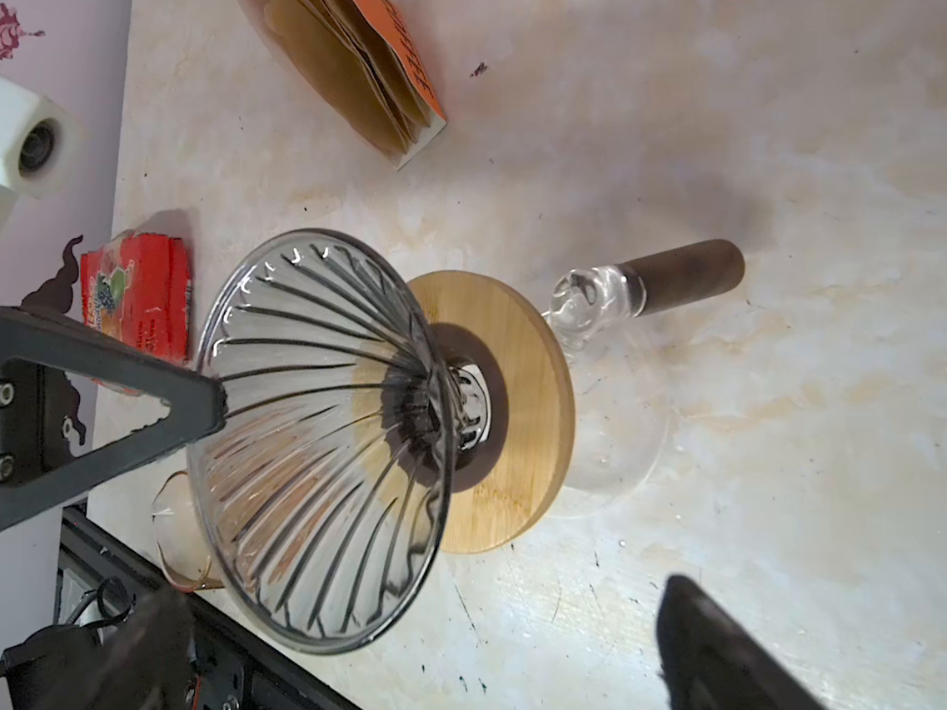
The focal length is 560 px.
To open up the sideways distance to the brown paper coffee filters, should the arm shift left or right as seen by the wrist camera?
Right
Suppose the right side of the image were blacked out. Would the dripper be hidden?
No
Would `dist(the brown paper coffee filters) > dist(the dripper)` evaluate to true, with dist measured from the camera?
Yes
